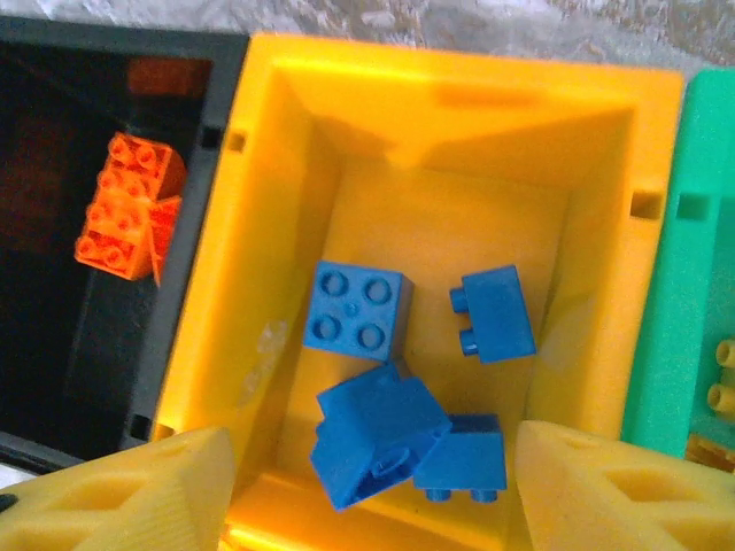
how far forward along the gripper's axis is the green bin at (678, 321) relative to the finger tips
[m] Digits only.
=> 0.019
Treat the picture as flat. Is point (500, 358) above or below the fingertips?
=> above
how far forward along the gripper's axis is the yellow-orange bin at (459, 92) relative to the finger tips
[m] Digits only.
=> 0.065
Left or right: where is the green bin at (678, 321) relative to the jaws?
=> right
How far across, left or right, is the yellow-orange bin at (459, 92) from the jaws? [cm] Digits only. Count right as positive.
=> 2.5
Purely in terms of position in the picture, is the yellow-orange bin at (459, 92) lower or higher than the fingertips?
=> higher
